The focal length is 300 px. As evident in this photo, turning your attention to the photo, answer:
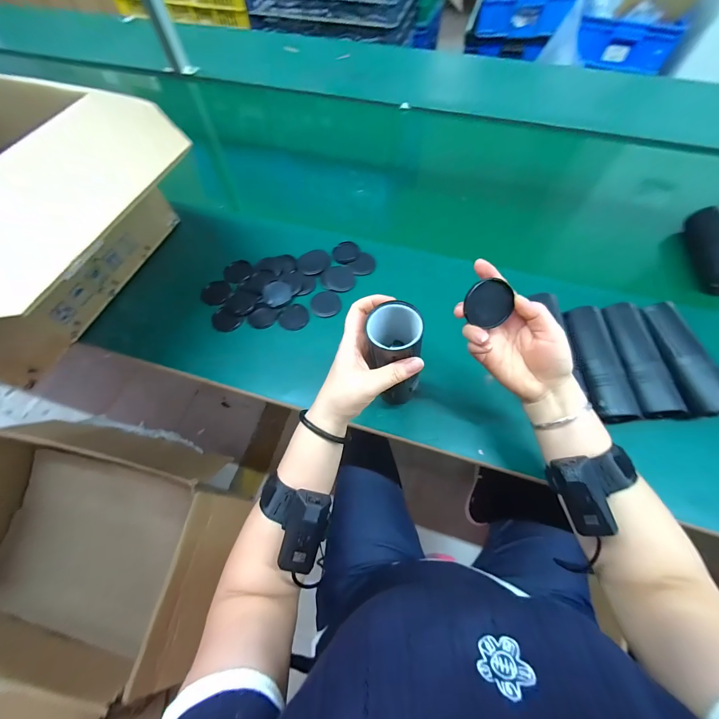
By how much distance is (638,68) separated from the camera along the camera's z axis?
1.332 meters

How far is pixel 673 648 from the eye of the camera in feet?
0.764

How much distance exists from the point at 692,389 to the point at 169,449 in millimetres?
1115

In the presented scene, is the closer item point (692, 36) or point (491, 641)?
point (491, 641)

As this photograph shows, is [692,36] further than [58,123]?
Yes

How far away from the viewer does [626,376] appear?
1.296 feet

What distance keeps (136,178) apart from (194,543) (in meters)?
0.735

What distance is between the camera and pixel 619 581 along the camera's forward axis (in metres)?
0.279

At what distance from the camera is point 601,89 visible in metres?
1.133

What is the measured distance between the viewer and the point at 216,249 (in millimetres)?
594

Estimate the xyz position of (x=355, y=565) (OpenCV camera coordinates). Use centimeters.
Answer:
(-0.6, 33.9, 49.9)

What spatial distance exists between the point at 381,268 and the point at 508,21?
1701 millimetres

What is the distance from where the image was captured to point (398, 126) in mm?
920

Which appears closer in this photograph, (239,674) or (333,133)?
(239,674)

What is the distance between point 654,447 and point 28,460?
2.057 meters

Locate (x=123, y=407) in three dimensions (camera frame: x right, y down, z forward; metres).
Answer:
(-0.932, 0.191, 1.198)

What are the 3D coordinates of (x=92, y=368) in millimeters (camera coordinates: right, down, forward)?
(-1111, 38, 1262)

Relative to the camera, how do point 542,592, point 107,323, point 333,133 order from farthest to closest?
1. point 333,133
2. point 107,323
3. point 542,592

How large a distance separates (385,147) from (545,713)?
3.900 feet

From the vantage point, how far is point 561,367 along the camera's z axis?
0.977 feet

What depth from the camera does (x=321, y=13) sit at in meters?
1.290

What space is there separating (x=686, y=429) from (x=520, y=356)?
1.122 metres

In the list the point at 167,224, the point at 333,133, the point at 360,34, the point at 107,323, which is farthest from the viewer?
the point at 360,34
